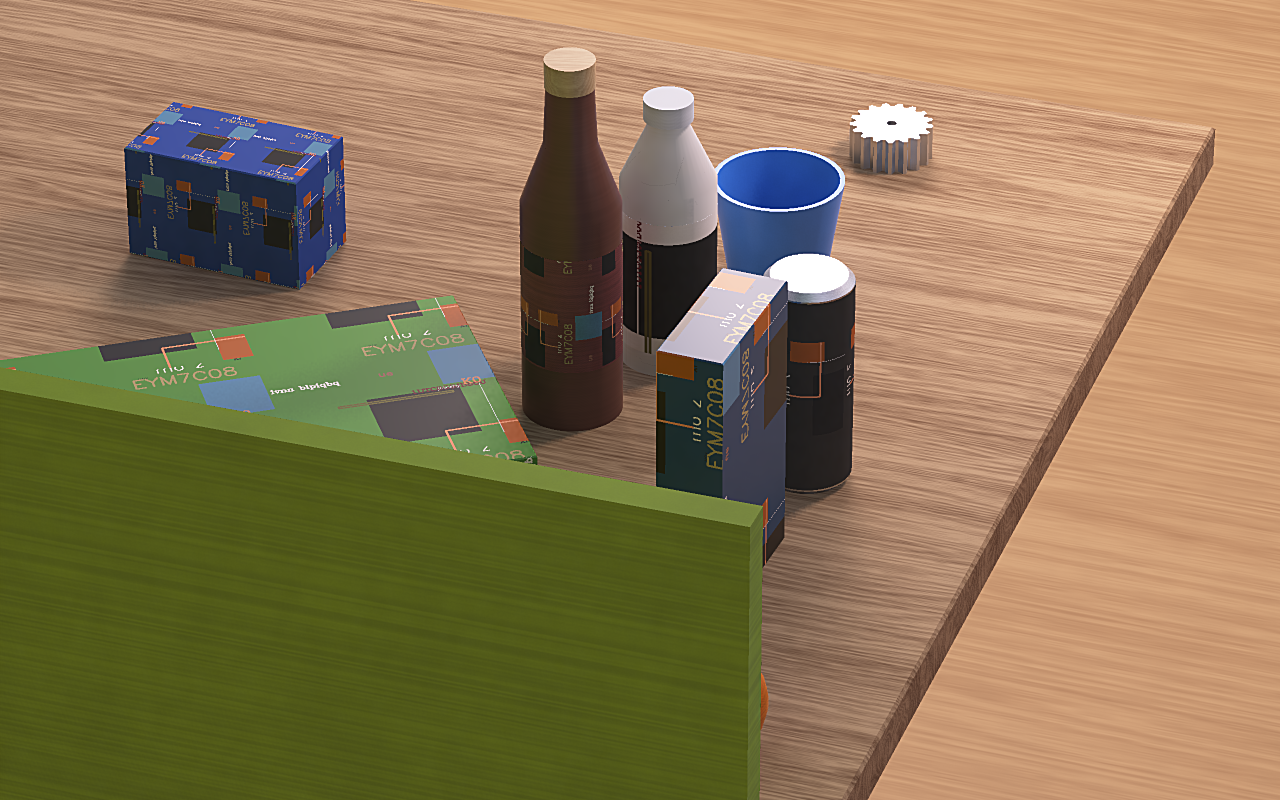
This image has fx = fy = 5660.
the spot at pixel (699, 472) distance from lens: 3.11 meters
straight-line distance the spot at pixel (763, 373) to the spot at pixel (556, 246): 0.19 meters
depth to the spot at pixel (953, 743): 4.16 meters
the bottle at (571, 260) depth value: 3.27 meters
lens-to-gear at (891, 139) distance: 3.59 meters
